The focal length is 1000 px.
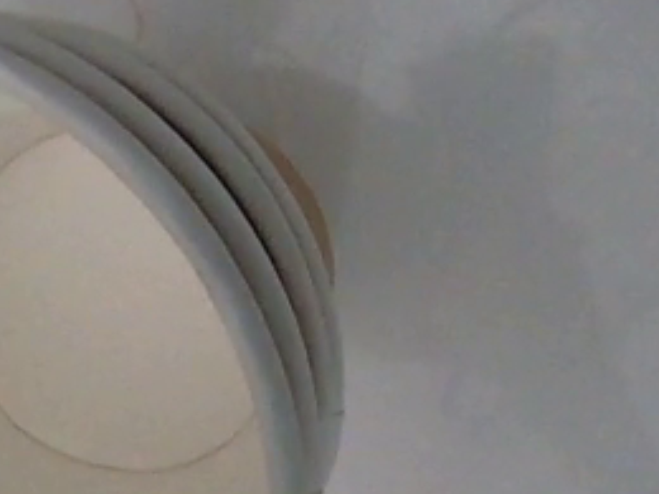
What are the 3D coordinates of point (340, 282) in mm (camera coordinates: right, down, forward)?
(2, 8, 212)

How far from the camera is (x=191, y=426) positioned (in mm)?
193

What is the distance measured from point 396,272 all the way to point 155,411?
5.8 cm

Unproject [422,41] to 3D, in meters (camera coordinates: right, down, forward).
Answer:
(0.017, -0.039, 0.205)

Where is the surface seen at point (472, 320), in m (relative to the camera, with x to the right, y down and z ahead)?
(0.029, 0.015, 0.210)

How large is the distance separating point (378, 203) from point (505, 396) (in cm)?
4.8

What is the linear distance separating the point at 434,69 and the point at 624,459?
0.287 ft

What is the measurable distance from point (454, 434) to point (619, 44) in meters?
0.08

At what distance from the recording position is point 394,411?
21.4 cm

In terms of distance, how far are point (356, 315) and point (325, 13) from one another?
6.1cm

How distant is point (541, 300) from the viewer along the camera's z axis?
20.7 centimetres

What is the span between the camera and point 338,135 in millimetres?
209

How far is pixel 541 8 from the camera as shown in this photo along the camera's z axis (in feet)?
0.66

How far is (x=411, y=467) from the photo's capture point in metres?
0.21

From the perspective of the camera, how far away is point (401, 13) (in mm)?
204

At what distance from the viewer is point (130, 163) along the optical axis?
0.282 ft

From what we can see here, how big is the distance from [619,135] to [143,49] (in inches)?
3.77

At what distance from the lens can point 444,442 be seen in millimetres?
214
